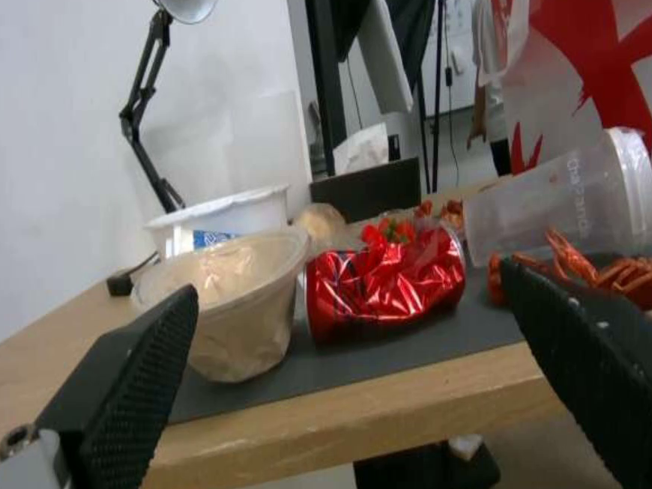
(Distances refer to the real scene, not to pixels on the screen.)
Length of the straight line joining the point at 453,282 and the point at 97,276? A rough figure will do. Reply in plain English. About 88 centimeters apart.
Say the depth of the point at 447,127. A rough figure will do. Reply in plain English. That's 285 centimeters.
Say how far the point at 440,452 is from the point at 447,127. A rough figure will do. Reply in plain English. About 212 centimeters.
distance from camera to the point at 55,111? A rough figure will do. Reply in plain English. Around 82 centimeters.
